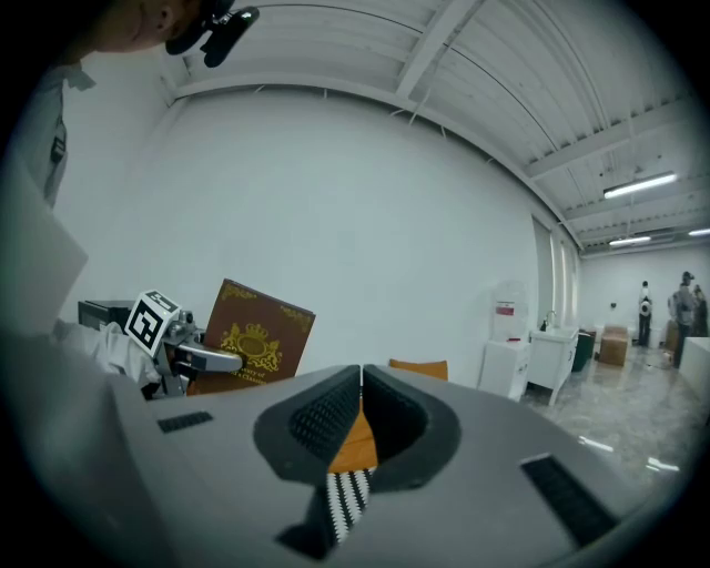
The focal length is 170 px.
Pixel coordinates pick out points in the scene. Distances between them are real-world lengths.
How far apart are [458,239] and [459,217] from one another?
0.176m

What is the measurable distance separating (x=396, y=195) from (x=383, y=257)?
0.424 m

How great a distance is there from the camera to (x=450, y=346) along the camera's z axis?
1045 mm

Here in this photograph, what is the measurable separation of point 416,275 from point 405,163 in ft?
2.608

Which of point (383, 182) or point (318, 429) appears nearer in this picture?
point (318, 429)

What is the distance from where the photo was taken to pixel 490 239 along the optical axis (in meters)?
1.194

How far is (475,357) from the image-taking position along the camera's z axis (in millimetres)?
1107

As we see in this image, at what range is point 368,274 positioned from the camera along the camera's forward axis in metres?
0.920

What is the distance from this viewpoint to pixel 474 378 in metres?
1.105

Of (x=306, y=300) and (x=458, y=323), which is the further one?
(x=458, y=323)

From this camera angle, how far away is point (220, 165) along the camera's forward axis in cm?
72.0

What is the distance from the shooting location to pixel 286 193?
0.823m

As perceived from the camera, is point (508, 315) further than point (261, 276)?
Yes

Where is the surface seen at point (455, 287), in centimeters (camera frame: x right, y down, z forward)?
(67.9, 5.3, 106.9)

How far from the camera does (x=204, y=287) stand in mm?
695

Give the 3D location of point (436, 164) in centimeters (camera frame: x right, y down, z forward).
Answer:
(61.6, -90.8, 108.8)

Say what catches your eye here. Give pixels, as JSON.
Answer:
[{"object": "book", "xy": [254, 345]}]

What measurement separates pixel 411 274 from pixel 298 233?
2.240 ft
